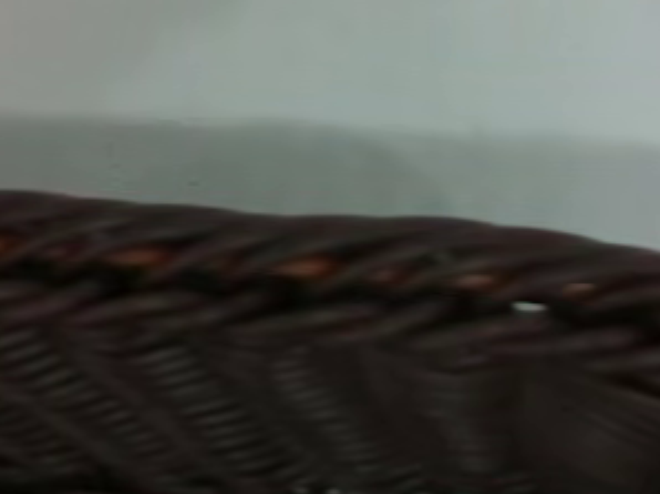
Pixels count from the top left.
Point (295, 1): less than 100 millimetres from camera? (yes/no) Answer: No
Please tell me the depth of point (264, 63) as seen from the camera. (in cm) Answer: 27.3 centimetres
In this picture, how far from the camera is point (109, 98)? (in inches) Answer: 10.9 inches
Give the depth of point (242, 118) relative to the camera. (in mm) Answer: 272 millimetres
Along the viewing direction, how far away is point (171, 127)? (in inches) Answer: 10.8 inches
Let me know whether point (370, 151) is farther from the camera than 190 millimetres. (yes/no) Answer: Yes
